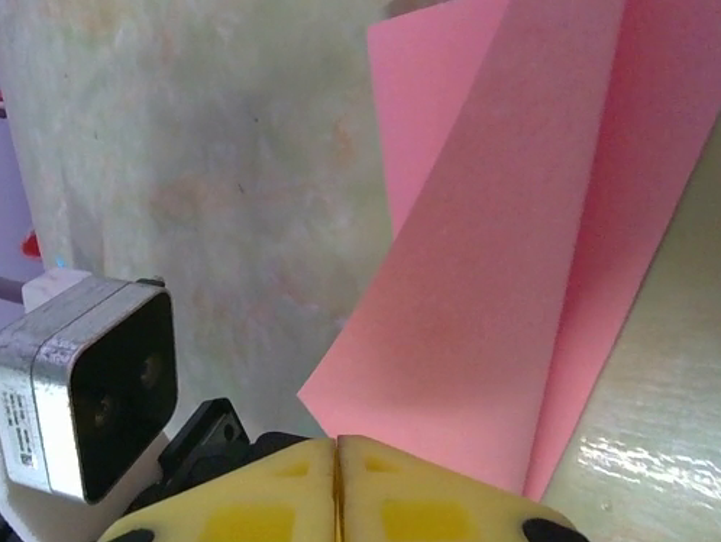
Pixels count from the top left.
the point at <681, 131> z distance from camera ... 4 in
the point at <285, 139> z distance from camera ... 7 in
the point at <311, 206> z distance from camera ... 7 in
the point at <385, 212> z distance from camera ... 6 in
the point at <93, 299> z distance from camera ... 5 in
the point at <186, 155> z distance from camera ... 10 in
